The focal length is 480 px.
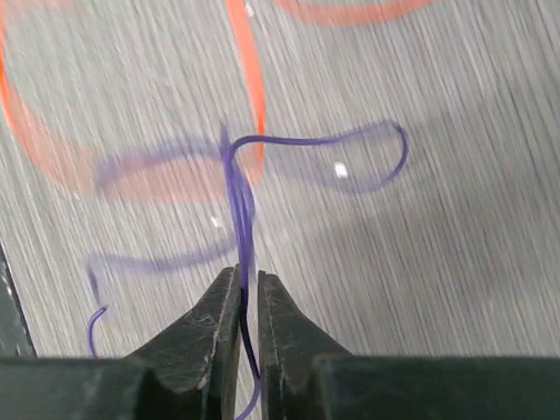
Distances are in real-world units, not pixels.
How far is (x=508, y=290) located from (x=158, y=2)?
199 millimetres

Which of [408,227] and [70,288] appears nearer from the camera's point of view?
[408,227]

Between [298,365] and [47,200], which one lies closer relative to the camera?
[298,365]

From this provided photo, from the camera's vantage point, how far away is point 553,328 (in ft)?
0.635

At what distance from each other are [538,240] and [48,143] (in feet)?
0.764

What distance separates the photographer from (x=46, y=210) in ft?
0.819

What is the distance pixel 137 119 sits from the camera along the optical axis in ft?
0.759

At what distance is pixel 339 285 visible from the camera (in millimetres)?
214

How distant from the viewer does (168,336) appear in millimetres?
92

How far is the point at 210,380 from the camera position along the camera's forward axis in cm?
6.8

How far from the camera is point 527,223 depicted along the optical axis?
0.633ft

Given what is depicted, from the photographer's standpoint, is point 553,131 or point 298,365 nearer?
point 298,365

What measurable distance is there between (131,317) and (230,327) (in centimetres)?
16.0

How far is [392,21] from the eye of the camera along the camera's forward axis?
0.199 metres

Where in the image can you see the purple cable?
(317, 142)

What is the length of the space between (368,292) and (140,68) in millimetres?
149

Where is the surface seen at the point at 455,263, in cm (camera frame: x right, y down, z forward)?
(7.2, 2.2, 20.1)

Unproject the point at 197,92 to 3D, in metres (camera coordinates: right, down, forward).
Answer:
(-0.039, -0.054, 0.223)
